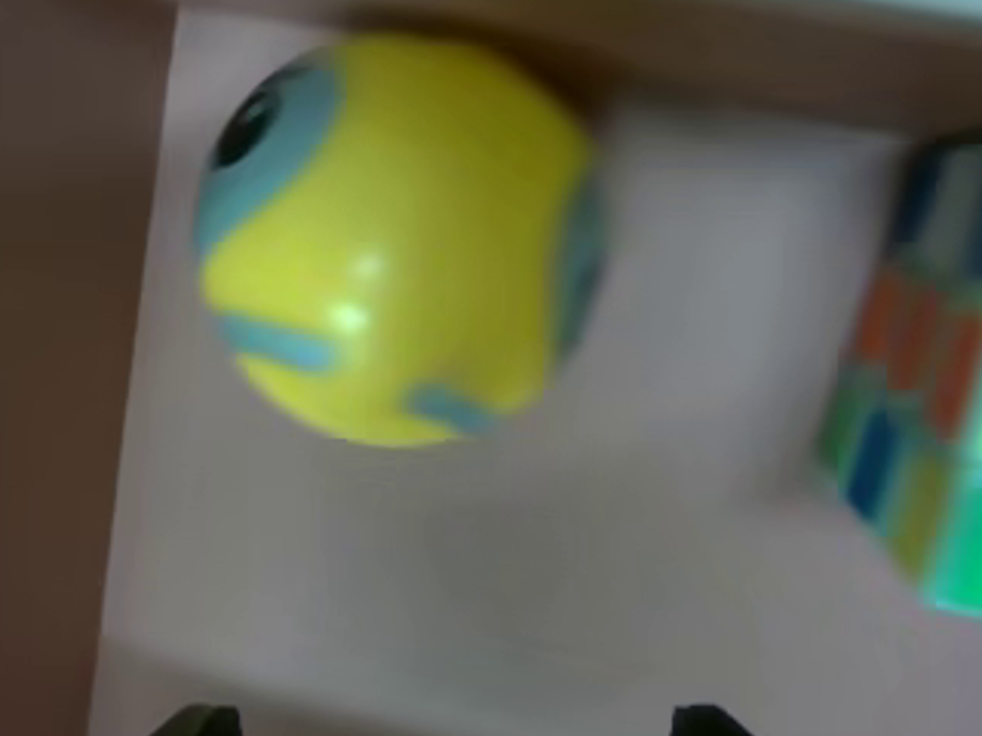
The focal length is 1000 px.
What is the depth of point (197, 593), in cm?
19.6
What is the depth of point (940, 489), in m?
0.119
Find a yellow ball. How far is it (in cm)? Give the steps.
Location: (400, 213)
Opposite edges: (400, 35), (400, 446)
Size in pixels = 446 − 35 = 411 px
Physical size ≈ 5.2 cm
Distance = focal length × physical size ÷ size in pixels = 1000 × 5.2 ÷ 411 = 12.7 cm
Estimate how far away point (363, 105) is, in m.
0.117
